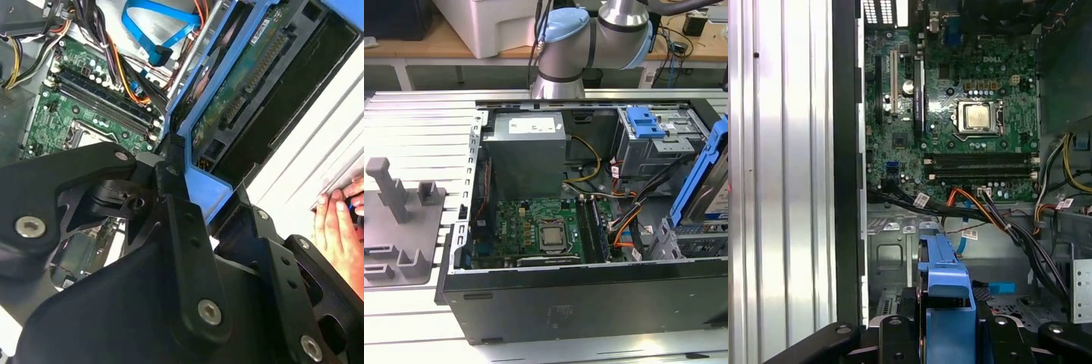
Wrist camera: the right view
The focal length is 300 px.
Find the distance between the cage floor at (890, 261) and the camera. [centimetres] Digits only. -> 43.2
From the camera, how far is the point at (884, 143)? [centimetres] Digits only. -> 42.3
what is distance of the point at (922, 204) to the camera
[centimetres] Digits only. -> 35.3
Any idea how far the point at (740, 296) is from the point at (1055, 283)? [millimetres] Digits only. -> 421
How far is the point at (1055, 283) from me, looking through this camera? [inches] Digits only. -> 12.7
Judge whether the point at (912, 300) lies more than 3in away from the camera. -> Yes.
